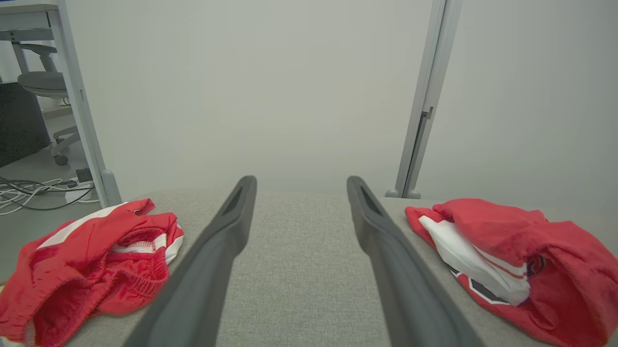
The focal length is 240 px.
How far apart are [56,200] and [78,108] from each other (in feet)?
2.121

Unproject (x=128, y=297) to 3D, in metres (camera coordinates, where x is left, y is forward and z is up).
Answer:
(0.172, 0.216, -0.122)

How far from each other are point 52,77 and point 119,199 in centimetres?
109.5

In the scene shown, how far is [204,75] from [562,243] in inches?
29.48

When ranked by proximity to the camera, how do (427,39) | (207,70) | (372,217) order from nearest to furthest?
(372,217) → (427,39) → (207,70)

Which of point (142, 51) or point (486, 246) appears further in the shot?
point (142, 51)

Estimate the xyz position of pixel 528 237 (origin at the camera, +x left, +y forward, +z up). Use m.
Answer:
(-0.190, 0.200, -0.061)

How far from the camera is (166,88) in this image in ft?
2.183

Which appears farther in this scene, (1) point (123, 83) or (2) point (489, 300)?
(1) point (123, 83)

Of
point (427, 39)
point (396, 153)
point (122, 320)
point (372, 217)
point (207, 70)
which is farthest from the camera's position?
point (396, 153)

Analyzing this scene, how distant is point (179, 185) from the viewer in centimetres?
78.8

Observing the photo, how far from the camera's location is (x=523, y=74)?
60.2 centimetres

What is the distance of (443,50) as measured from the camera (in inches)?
23.50

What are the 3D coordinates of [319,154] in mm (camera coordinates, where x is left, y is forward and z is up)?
(-29, 722, 39)

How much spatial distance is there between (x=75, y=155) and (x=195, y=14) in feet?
5.026

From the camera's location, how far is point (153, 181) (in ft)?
2.601

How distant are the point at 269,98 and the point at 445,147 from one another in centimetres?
52.9

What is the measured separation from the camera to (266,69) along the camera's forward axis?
2.077 ft

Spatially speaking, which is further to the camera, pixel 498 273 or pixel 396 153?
pixel 396 153

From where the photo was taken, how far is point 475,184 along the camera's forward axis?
2.409ft

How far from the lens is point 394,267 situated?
0.066m

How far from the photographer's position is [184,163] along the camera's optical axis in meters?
0.758

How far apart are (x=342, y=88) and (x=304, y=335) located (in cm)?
57.5
